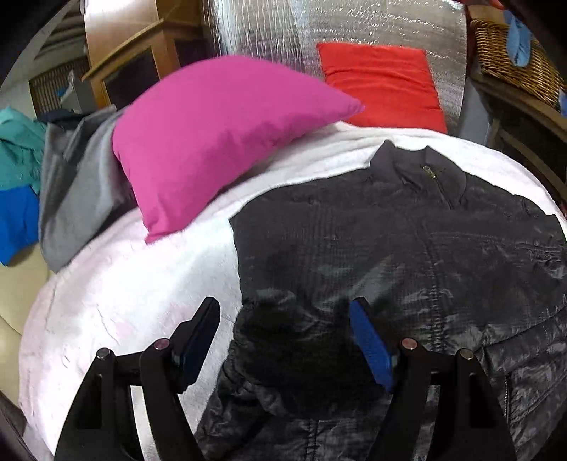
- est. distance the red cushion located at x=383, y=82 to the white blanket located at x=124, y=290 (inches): 31.0
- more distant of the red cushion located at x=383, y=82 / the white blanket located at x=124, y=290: red cushion
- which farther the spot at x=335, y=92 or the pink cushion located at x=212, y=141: spot at x=335, y=92
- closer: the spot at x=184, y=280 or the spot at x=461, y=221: spot at x=461, y=221
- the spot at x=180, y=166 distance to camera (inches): 9.5
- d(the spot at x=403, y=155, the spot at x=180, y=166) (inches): 12.9
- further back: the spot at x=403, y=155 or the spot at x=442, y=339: spot at x=403, y=155
